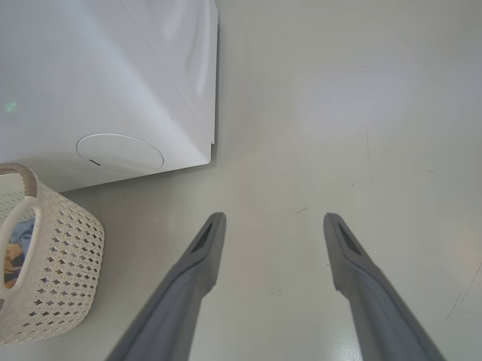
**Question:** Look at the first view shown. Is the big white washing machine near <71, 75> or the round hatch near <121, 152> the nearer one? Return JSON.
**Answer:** {"answer": "big white washing machine"}

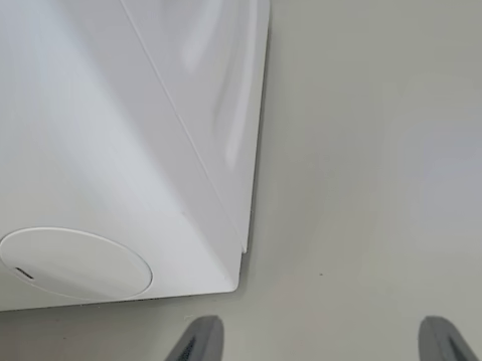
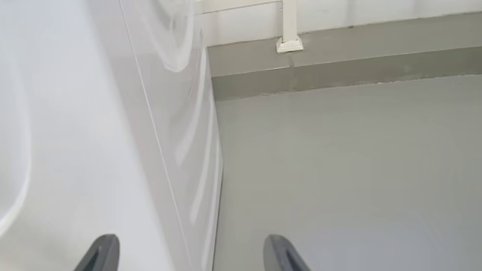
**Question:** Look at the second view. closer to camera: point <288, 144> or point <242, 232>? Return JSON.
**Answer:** {"answer": "point <242, 232>"}

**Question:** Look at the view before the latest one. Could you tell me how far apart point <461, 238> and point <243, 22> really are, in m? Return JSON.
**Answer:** {"answer_m": 0.29}

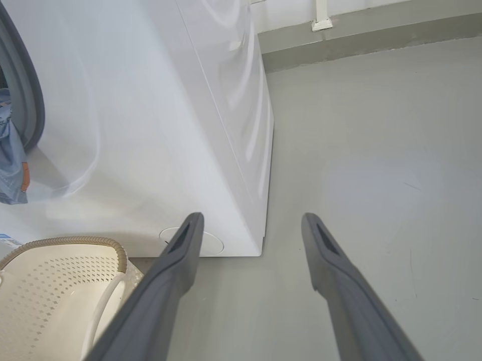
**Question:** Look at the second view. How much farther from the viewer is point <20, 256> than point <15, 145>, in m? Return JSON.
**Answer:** {"answer_m": 0.10}

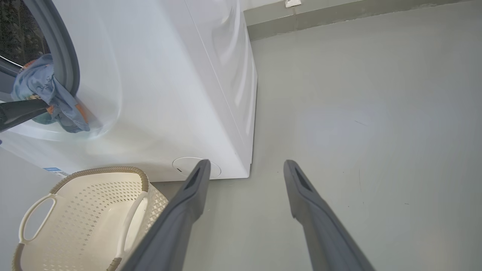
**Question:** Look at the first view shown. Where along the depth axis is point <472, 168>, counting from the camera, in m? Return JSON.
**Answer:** {"answer_m": 0.27}

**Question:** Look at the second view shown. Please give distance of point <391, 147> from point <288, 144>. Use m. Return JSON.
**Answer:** {"answer_m": 0.10}

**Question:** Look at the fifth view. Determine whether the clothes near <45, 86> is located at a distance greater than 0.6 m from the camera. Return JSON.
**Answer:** {"answer": false}

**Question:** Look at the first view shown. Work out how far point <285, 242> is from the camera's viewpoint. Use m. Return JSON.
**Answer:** {"answer_m": 0.31}

